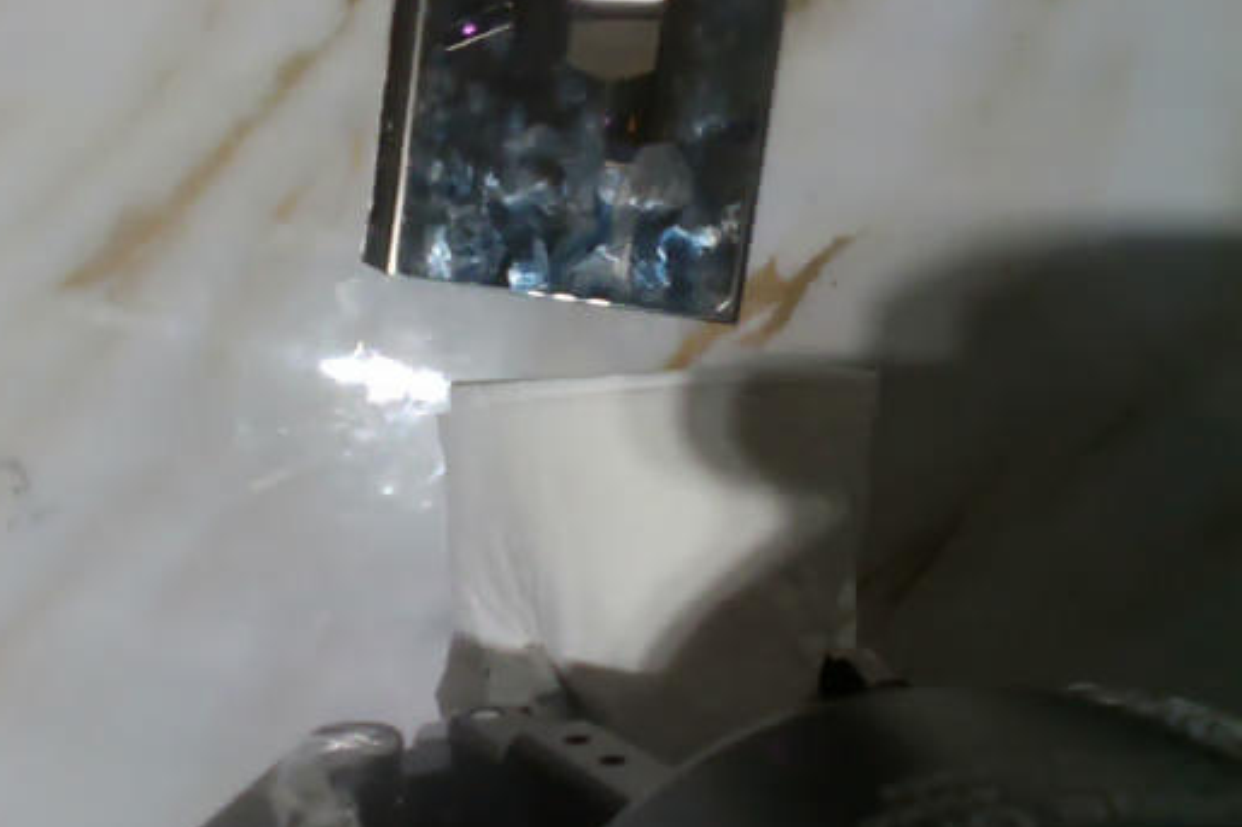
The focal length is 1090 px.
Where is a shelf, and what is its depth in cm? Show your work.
Position in the image: (570, 150)
Edges: (385, 107), (760, 159)
Size in pixels = √((760 - 385)² + (159 - 107)²) = 379 px
Physical size ≈ 10.1 cm
Depth = focal length · physical size / size in pixels = 1090 · 10.1 / 379 = 29.0 cm
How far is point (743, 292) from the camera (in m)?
0.293
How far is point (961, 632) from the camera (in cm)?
29.3
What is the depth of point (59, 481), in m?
0.303
